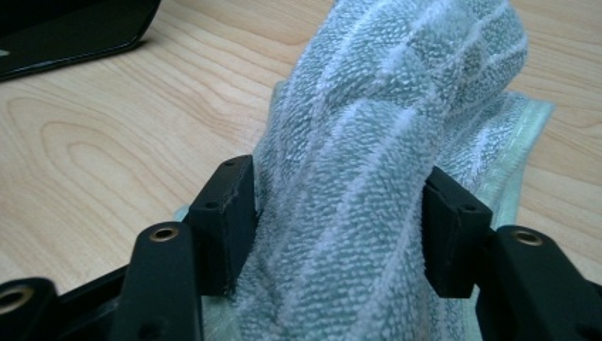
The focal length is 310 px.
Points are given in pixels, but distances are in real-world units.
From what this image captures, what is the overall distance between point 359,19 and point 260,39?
0.11 m

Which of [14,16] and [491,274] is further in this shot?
[14,16]

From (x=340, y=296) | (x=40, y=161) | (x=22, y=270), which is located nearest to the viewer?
(x=340, y=296)

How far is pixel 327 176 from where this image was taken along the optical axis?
0.08 m

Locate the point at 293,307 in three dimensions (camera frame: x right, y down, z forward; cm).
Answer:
(-0.2, 3.0, 6.7)

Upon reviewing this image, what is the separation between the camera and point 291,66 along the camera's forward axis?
0.17 m

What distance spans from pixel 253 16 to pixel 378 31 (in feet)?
0.44

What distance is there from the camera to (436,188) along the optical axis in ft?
0.27

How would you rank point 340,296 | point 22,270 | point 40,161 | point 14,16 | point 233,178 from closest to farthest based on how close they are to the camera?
point 340,296 < point 233,178 < point 22,270 < point 40,161 < point 14,16

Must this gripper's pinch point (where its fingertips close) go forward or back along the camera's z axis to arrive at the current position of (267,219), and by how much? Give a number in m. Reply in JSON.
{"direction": "back", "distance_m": 0.021}

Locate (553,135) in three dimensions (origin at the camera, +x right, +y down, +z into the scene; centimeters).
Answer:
(12.0, -1.6, 14.5)

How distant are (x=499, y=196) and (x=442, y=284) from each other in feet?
0.18

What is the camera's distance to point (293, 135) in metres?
0.09

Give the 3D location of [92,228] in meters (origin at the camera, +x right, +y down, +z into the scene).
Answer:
(-0.085, 0.024, 0.126)

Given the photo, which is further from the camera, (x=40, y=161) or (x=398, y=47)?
(x=40, y=161)

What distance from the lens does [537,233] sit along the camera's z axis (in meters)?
0.07

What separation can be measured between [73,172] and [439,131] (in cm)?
15.2

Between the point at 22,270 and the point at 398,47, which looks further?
the point at 22,270

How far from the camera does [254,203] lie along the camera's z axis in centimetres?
9.5

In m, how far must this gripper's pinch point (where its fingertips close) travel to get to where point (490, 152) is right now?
0.07

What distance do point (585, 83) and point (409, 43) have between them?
145 millimetres

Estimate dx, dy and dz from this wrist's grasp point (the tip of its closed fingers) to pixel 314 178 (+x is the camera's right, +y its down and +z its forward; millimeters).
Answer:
(-5, -5, -35)

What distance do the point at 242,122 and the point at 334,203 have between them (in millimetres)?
92

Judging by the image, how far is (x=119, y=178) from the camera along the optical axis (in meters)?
0.14

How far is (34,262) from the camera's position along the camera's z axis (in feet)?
0.39

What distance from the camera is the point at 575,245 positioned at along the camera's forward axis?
0.12m

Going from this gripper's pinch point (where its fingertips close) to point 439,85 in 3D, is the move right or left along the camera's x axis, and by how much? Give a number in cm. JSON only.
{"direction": "right", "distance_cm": 3.0}
